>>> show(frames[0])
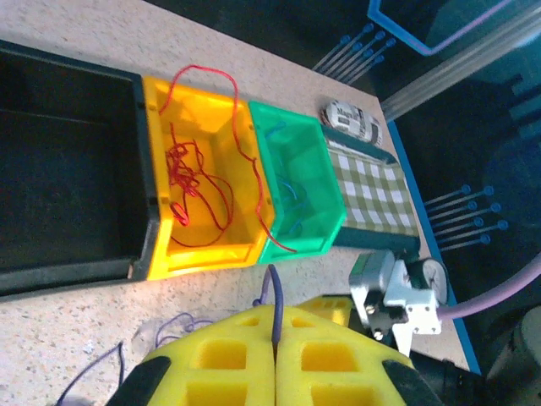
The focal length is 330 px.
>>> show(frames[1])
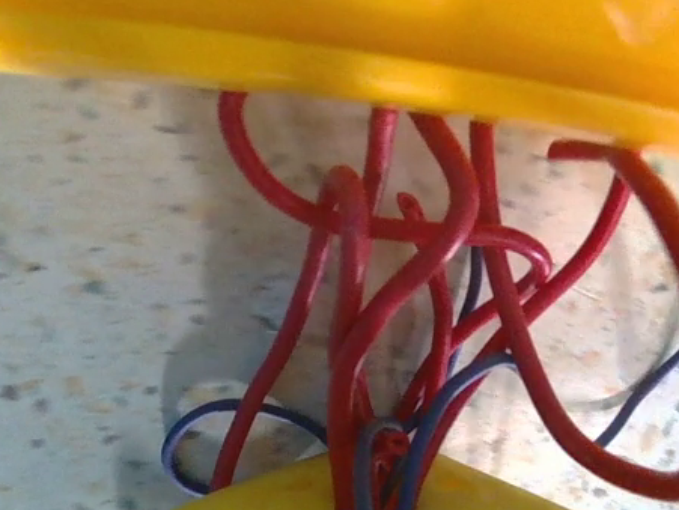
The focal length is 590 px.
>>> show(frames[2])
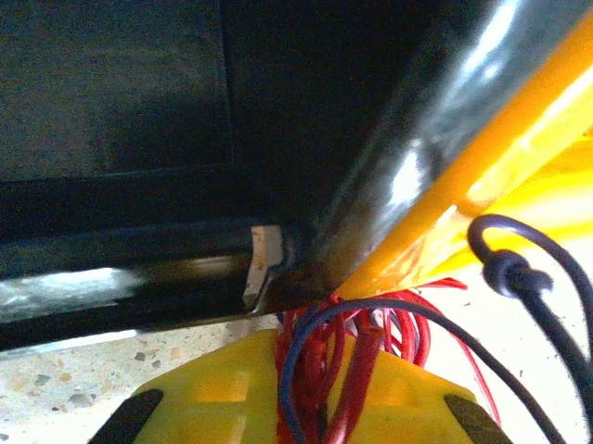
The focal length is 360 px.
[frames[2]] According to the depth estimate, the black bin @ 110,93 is 78 mm from the camera.
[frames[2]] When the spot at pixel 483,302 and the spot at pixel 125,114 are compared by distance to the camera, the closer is the spot at pixel 125,114.
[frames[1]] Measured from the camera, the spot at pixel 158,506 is 92 mm away.
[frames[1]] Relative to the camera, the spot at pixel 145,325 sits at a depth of 86 mm.
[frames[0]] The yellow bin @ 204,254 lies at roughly 315 mm from the camera.
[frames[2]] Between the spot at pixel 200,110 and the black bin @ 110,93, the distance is 19 mm.
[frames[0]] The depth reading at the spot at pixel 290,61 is 611 mm.
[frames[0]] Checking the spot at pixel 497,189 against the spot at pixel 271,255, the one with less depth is the spot at pixel 271,255.
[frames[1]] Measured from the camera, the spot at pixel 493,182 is 85 mm away.
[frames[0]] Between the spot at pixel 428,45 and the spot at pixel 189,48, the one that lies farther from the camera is the spot at pixel 428,45.
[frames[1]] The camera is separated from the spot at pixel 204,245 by 84 mm.
